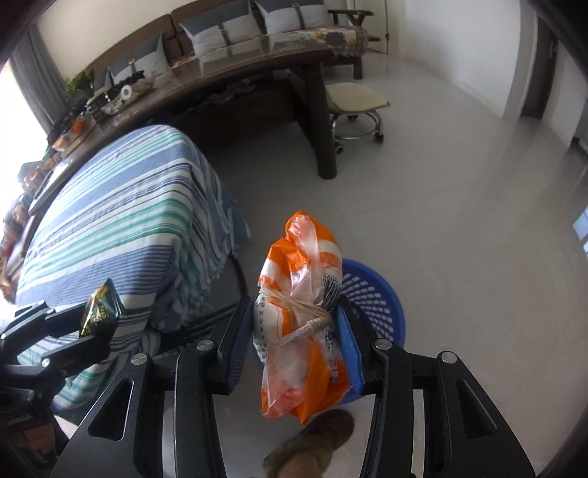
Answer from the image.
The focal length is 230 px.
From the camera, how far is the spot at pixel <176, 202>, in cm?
roughly 24.7 centimetres

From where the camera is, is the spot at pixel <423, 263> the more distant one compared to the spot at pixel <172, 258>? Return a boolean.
true

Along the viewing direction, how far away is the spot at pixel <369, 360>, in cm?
roughly 7.1 centimetres

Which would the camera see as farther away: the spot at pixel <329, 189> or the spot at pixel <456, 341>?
the spot at pixel <329, 189>

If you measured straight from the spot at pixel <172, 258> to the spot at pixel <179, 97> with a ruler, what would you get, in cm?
roughly 47.1 centimetres

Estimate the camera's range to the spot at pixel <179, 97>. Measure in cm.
roughly 44.3 centimetres

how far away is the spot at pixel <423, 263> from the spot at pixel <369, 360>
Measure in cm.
roughly 65.9 centimetres

